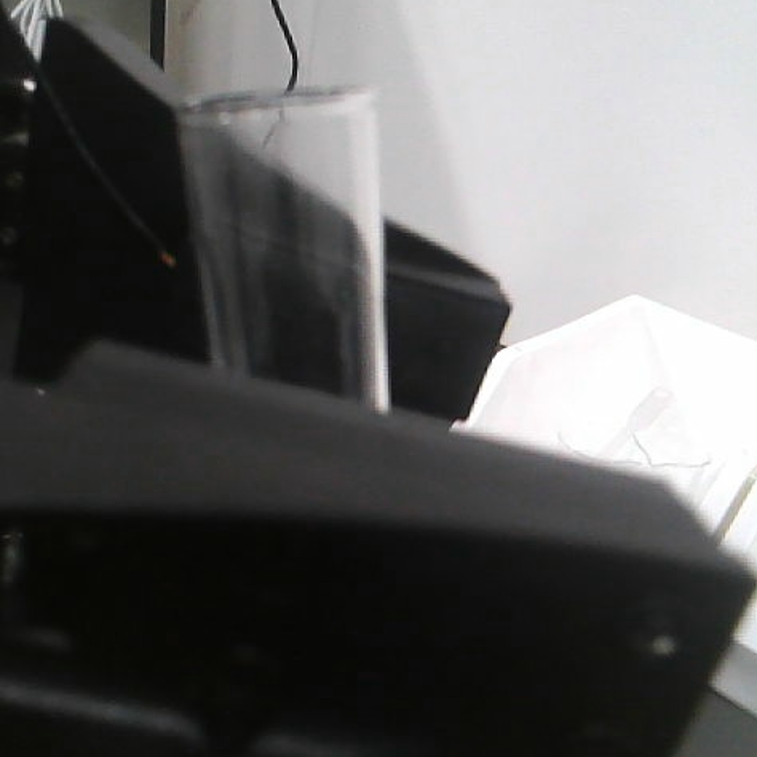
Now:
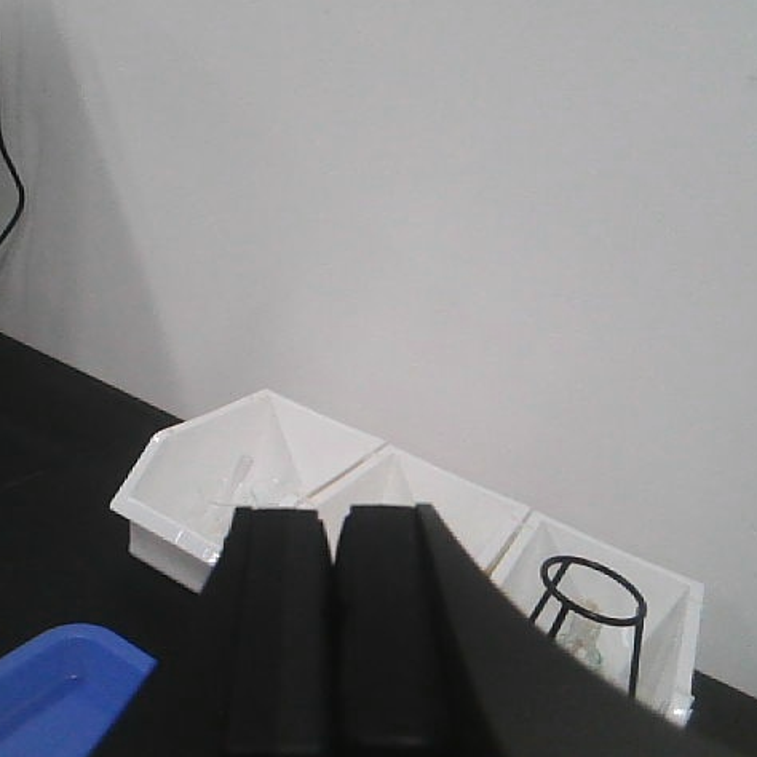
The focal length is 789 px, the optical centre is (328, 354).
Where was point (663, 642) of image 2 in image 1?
out of view
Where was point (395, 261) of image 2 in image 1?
out of view
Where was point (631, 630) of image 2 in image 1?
out of view
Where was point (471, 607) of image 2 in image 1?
on the gripper
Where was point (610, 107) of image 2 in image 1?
out of view
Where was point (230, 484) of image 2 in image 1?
[591, 428]
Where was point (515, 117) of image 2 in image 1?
out of view
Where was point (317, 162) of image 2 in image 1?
out of view
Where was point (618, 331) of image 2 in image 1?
out of view
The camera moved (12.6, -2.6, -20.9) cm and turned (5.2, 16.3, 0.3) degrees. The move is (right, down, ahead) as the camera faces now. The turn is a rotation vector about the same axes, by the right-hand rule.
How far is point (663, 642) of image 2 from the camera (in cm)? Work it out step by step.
Same point in image 1: out of view, so can't triangulate
Depth by eye ~ 65.8 cm
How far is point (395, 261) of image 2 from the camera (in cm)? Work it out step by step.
Same point in image 1: out of view, so can't triangulate
Depth by eye ~ 84.6 cm
